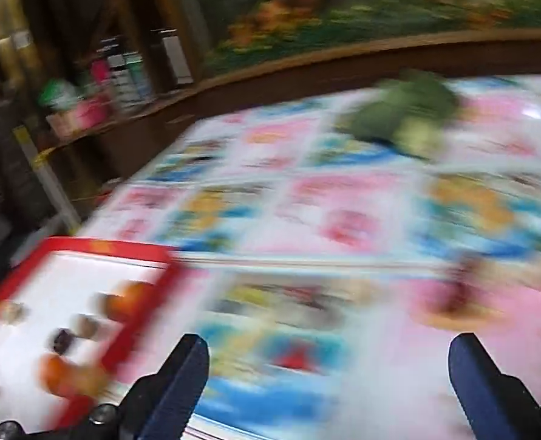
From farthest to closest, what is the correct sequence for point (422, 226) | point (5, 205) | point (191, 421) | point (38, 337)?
point (5, 205), point (38, 337), point (422, 226), point (191, 421)

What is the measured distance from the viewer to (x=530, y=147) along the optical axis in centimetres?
31.4

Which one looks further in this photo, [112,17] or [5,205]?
[5,205]

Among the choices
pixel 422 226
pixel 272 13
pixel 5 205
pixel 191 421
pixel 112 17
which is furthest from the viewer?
pixel 5 205

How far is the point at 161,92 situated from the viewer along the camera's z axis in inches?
62.36

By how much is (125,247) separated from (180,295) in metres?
0.09

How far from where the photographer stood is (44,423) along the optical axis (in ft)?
0.74

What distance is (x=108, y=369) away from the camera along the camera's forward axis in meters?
0.24

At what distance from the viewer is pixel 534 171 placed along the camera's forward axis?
0.921ft

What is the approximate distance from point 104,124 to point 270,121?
1392 mm

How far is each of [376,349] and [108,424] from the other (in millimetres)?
167

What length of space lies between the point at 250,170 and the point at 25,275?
0.33 metres

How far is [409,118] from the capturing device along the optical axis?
35.0 centimetres

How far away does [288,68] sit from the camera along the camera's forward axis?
125.1 cm

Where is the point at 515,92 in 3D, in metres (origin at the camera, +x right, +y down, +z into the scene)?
(0.297, -0.167, 0.373)

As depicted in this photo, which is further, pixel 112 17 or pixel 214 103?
pixel 112 17

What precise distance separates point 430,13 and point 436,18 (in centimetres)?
2.8

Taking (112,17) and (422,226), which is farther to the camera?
(112,17)

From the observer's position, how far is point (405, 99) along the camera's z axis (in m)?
0.36

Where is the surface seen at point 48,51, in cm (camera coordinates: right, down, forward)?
(-132.9, -97.7, 174.3)

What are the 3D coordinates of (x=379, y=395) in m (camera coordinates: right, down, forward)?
(0.056, 0.093, 0.176)

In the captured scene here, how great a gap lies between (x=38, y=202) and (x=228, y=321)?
3.86 m

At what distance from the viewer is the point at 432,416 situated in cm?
15.4
